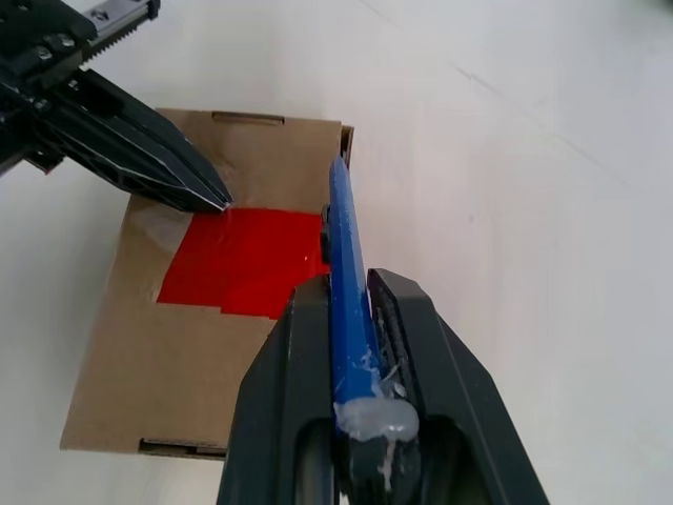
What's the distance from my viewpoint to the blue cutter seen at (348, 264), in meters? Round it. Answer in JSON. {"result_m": 0.09}
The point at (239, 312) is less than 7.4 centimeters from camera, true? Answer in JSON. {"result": false}
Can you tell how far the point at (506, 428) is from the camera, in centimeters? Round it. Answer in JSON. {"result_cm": 6}
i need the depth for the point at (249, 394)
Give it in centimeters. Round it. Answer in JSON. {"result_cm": 6}
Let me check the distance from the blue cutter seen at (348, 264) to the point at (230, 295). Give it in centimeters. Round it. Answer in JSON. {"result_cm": 8}
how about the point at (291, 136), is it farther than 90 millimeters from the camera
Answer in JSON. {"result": true}
